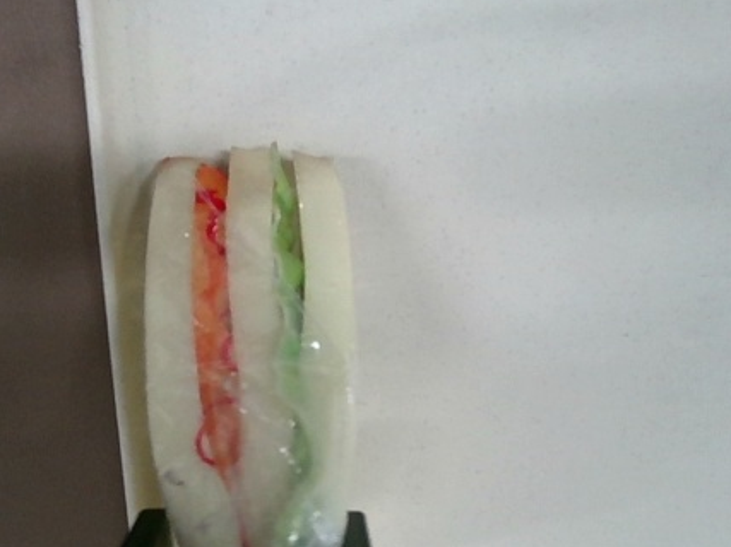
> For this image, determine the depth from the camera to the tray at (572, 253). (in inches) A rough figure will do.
9
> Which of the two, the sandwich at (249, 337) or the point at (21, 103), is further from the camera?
point at (21, 103)
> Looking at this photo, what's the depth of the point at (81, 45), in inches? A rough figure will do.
7
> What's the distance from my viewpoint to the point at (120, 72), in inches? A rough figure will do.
7
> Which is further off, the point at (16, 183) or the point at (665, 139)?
point at (665, 139)
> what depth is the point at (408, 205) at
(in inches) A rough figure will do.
8
